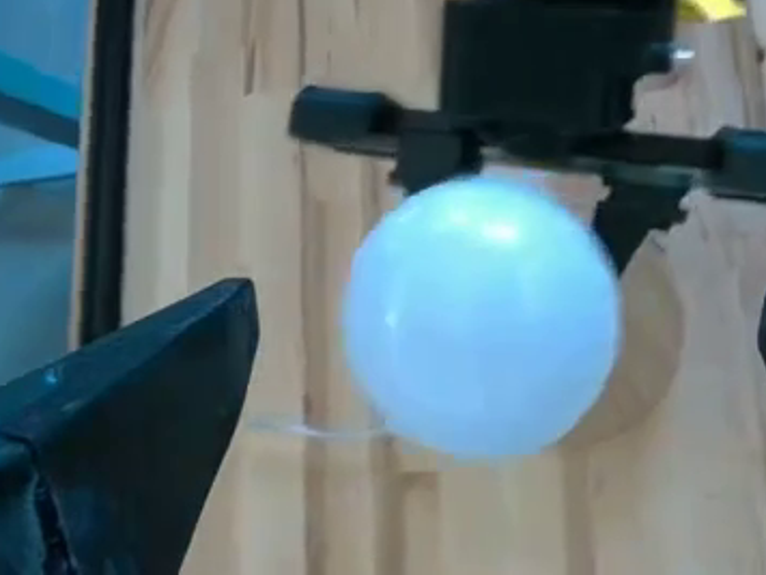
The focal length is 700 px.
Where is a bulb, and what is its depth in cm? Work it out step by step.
Location: (483, 313)
Edges: (481, 175), (481, 455)
Size in the image = 455 − 175 = 280 px
Physical size ≈ 6.1 cm
Distance = focal length × physical size ÷ size in the image = 700 × 6.1 ÷ 280 = 15.2 cm
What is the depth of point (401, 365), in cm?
14.8
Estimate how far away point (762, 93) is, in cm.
42.1
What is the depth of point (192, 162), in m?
0.508
